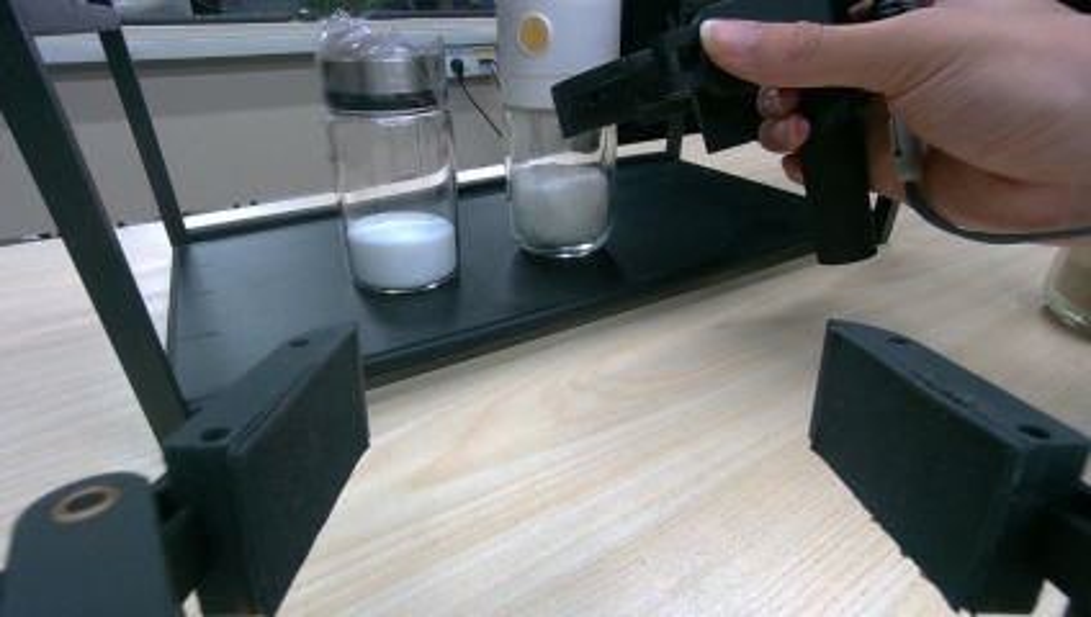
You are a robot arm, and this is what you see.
22 millimeters: is the jar located at 384,86 wider than that? Reply YES or NO.
Answer: YES
What length does the jar located at 384,86 have? In mm, please. Number only.
Answer: 109
